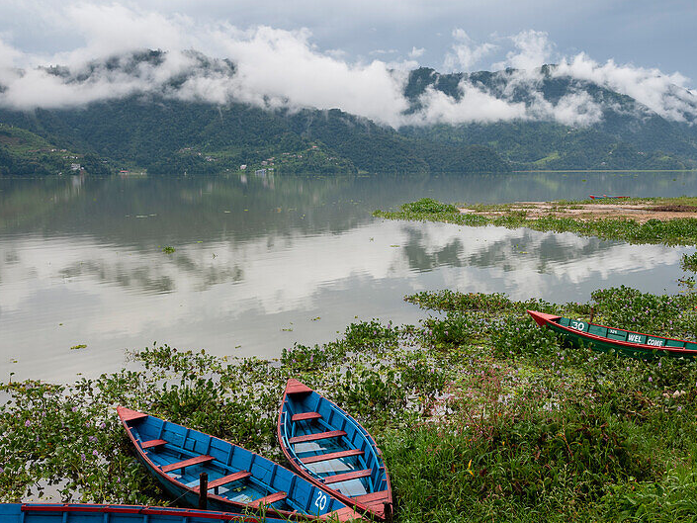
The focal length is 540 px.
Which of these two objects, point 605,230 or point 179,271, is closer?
point 179,271

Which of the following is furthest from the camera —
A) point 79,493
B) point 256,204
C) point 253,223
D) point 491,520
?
point 256,204

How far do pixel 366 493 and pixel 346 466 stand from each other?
3.44 ft

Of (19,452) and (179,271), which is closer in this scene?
(19,452)

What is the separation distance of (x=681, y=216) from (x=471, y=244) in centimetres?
2412

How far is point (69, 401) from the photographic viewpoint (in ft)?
43.1

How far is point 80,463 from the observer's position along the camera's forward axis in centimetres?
1037

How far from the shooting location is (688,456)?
296 inches

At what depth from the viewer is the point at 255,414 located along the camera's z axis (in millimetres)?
11578

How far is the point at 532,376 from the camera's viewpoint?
12.9 meters

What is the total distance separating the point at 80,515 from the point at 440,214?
47.8 meters

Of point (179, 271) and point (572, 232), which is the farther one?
point (572, 232)

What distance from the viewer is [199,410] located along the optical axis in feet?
40.2

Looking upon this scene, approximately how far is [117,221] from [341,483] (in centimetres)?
4777

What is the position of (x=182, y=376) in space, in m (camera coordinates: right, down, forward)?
(-4.34, 3.03, 14.84)

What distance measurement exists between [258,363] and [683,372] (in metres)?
10.7

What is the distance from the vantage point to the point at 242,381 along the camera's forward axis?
14118 mm

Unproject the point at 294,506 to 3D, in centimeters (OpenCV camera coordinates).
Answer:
(-78, 363, 816)

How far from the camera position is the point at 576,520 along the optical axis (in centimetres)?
653

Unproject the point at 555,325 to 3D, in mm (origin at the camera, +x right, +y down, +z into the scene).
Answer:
(5697, 1769, 14381)

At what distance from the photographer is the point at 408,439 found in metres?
9.85

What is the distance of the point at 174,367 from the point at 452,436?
898 centimetres

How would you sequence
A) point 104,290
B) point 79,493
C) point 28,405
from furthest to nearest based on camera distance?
point 104,290
point 28,405
point 79,493
